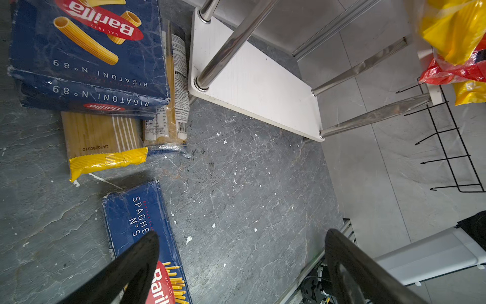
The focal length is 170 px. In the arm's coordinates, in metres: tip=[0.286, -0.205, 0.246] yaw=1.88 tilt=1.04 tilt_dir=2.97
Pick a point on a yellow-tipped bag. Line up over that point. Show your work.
Yellow-tipped bag: at (102, 142)
Spot straight below the gripper: (147, 230)
Error right in the image ~ -0.083 m
Error up in the image ~ 0.103 m
Image right, in the arm's axes = (cos(yaw), sin(yaw)) = (cos(1.88), sin(1.88)) = (-0.304, 0.953)
Image up, in the arm's axes = (-sin(yaw), cos(yaw)) = (-0.953, -0.304)
Move = error right * image right + error up * image up = -0.083 * (-0.304, 0.953) + 0.103 * (-0.953, -0.304) = (-0.073, -0.110) m
Goal = tip + move = (0.286, -0.205) + (-0.073, -0.110) = (0.213, -0.315) m
Distance to move = sqrt((-0.073)**2 + (-0.110)**2) = 0.132 m
Already lined up (within 0.02 m)? 0.132 >= 0.02, so no
